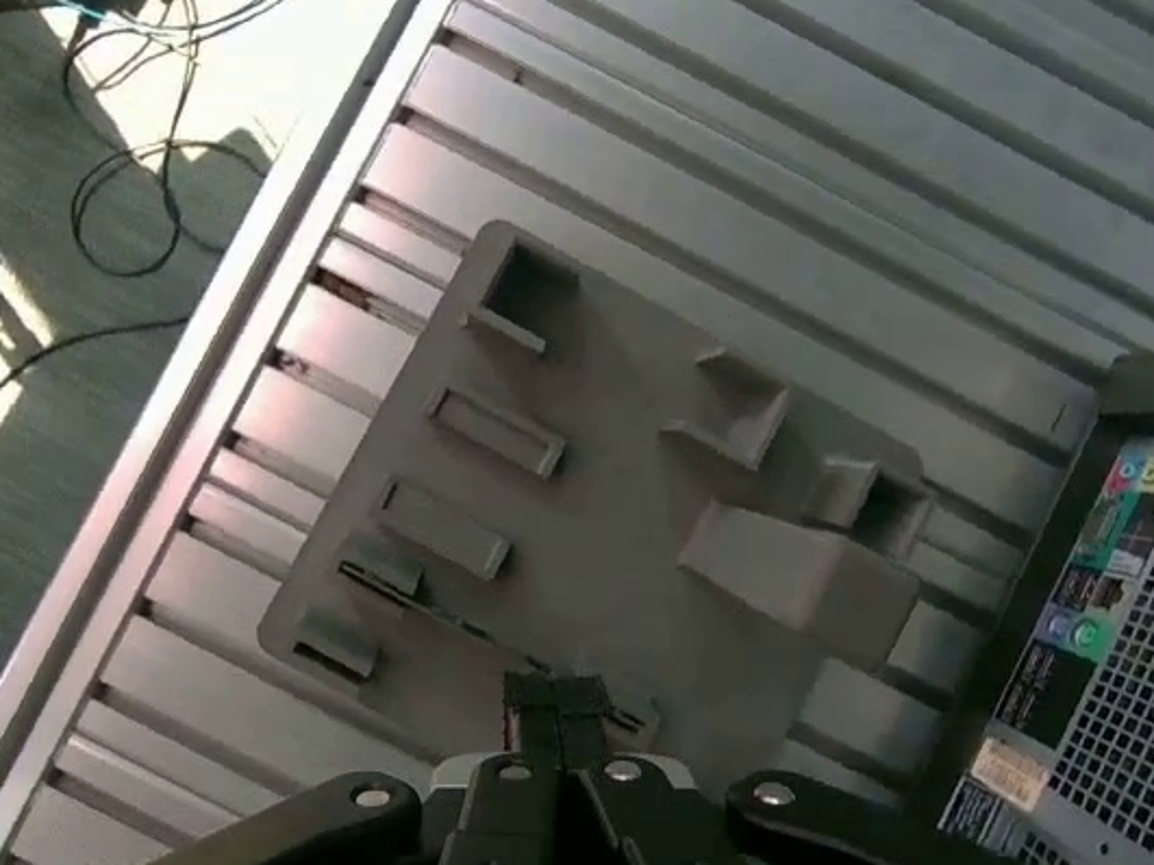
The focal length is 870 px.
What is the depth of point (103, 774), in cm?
36.1
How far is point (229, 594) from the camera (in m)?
0.36
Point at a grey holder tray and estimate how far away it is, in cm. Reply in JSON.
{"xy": [581, 487], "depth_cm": 36.3}
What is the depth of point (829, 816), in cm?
10.3
